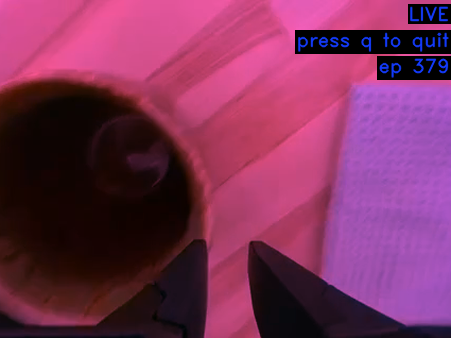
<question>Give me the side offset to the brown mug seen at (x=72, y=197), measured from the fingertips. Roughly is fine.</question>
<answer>84mm left</answer>
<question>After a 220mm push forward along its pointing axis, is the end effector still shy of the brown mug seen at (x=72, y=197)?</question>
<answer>no</answer>
